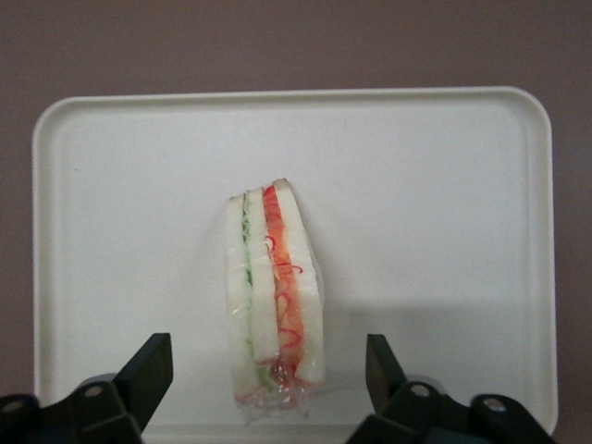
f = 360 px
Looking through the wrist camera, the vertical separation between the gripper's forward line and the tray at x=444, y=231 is 3 cm up.
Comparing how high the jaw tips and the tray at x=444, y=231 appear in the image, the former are lower.
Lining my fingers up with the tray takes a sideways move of 12 cm right.
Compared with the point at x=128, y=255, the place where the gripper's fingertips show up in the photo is lower.
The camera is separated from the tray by 27 cm.
